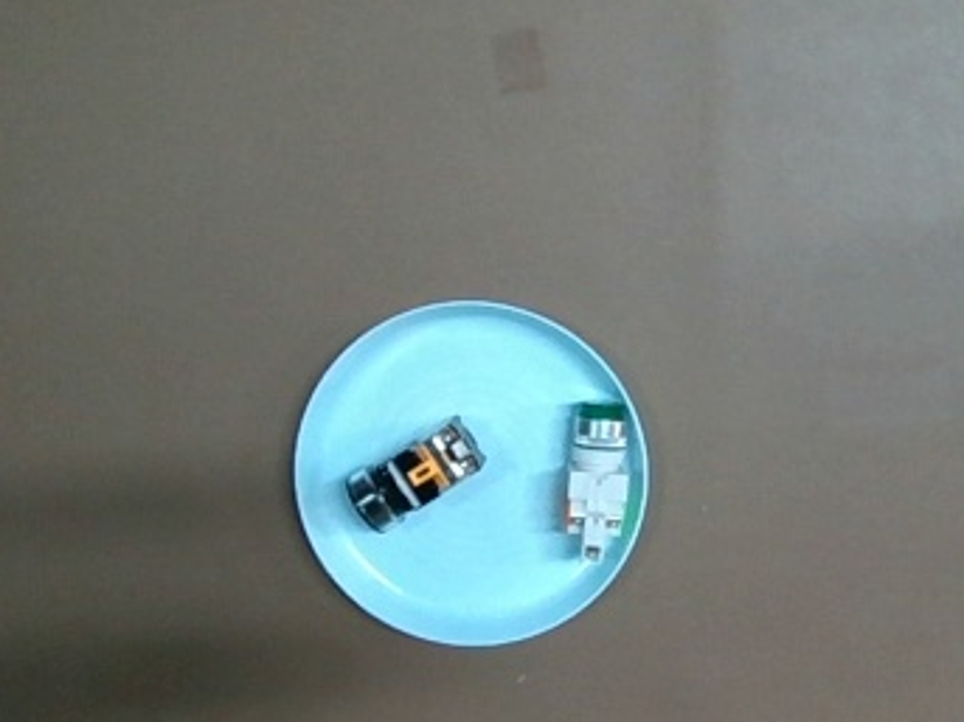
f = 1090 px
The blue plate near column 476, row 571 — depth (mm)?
599 mm
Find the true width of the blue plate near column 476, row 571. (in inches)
7.4 in
